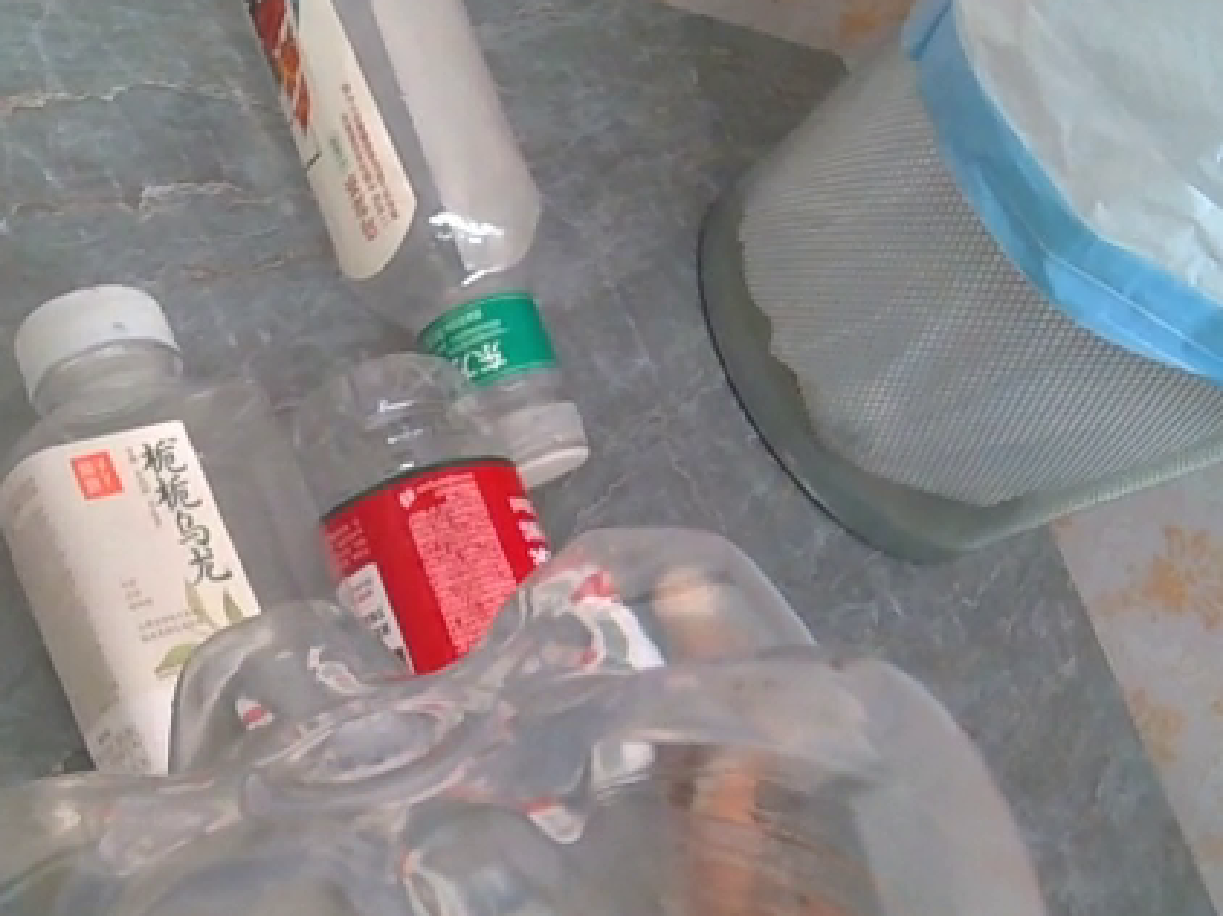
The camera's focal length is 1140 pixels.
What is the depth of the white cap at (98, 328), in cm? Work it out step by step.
True size ≈ 3.9 cm
Edges: (16, 355), (162, 308)
Size in pixels = √((162 - 16)² + (355 - 308)²) = 153 px
Distance from the camera = focal length × true size / size in pixels = 1140 × 3.9 / 153 = 29.1 cm
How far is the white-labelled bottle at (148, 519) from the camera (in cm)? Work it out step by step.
True size ≈ 7.3 cm
Edges: (19, 571), (293, 461)
Size in pixels = √((293 - 19)² + (571 - 461)²) = 295 px
Distance from the camera = focal length × true size / size in pixels = 1140 × 7.3 / 295 = 28.2 cm
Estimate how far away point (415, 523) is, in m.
0.305
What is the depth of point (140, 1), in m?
0.386
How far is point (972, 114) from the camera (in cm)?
36.2
